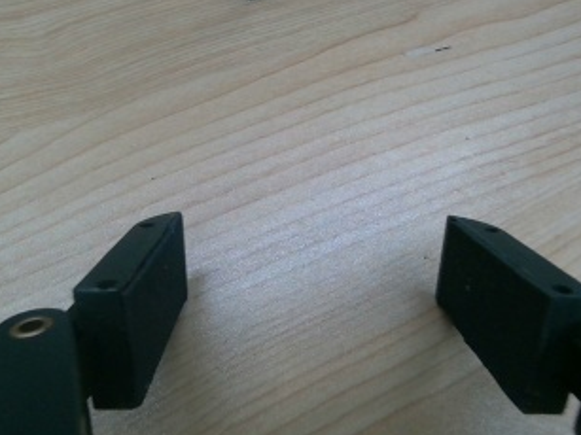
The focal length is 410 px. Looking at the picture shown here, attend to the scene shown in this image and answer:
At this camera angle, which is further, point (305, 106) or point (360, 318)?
point (305, 106)

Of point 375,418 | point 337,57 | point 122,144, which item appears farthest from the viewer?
point 337,57

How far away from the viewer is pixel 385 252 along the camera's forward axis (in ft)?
0.39

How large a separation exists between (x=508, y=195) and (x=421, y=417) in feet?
0.24

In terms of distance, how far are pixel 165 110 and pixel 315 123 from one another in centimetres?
5.2

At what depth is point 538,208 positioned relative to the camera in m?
0.13

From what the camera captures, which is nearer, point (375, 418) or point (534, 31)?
point (375, 418)

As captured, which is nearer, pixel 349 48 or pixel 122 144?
pixel 122 144

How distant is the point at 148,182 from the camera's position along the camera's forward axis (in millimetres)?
127

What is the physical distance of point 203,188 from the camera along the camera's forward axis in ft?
0.42

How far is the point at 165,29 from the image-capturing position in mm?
161

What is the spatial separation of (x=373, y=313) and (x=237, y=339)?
3.7 centimetres

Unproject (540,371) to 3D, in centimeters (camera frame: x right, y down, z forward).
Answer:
(4.1, 2.5, 6.8)

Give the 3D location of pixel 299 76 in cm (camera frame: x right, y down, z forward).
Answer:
(0.3, -5.2, 15.2)

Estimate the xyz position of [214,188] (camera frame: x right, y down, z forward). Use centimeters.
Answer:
(-2.4, -0.9, 12.8)

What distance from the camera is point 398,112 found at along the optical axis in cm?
14.6

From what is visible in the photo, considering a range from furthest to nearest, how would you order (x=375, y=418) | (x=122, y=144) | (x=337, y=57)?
(x=337, y=57), (x=122, y=144), (x=375, y=418)

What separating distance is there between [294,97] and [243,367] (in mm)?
93

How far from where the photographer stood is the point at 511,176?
13.3 cm

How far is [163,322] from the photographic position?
81mm

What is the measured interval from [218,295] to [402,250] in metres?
0.05

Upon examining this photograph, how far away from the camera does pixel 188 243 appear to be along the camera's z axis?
0.12 m

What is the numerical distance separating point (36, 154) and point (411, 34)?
0.476 feet
